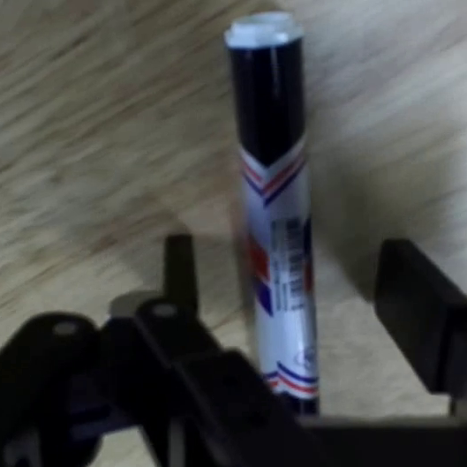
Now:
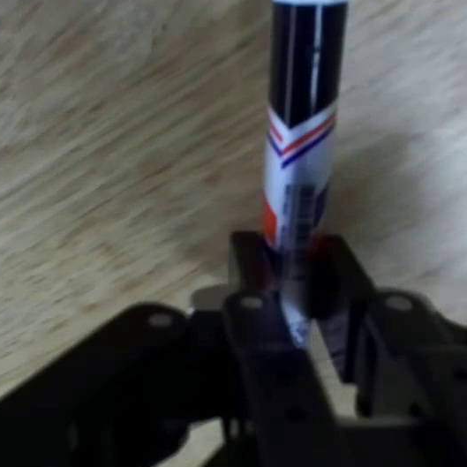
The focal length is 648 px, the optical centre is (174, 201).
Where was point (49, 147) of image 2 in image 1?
out of view
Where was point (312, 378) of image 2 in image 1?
on the gripper
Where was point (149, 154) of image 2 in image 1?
out of view
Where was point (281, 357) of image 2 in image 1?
on the gripper
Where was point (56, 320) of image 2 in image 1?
out of view
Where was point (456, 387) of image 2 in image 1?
on the gripper
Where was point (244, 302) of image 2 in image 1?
on the gripper
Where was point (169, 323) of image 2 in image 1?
on the gripper
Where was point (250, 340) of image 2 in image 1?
on the gripper
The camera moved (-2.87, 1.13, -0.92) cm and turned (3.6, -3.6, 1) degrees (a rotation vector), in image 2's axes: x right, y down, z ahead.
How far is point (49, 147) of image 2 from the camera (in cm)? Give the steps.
Same point in image 1: out of view, so can't triangulate
Depth ≈ 17.0 cm
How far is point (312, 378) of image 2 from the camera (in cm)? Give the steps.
Same point in image 1: it moves with the camera, so can't triangulate
Depth ≈ 9.7 cm
